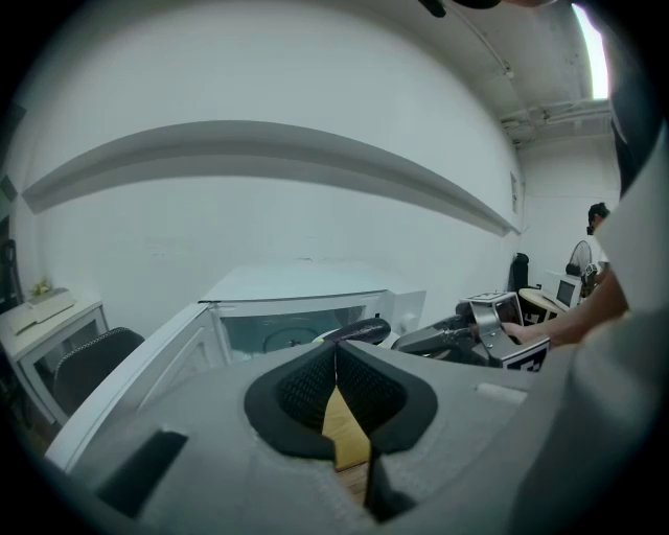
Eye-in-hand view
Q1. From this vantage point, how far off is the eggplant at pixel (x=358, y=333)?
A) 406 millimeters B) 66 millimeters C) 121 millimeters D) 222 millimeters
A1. D) 222 millimeters

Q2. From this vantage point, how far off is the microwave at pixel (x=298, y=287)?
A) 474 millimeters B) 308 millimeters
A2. B) 308 millimeters

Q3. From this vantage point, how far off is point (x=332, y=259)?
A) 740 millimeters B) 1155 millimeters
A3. A) 740 millimeters

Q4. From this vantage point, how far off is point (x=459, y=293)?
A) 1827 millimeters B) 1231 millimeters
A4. B) 1231 millimeters

